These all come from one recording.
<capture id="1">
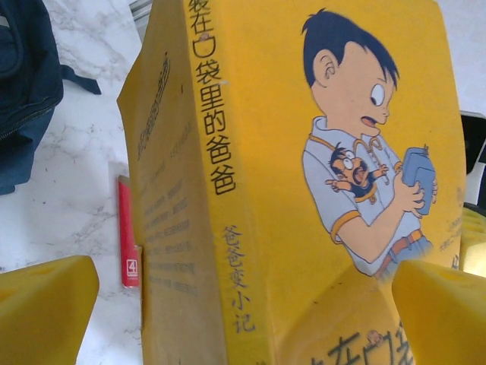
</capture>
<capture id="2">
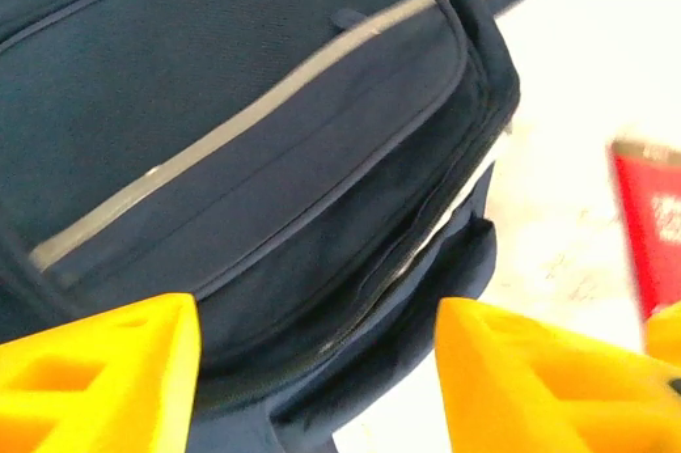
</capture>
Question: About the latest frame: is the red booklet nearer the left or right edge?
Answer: right

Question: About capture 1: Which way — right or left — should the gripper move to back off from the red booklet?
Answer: right

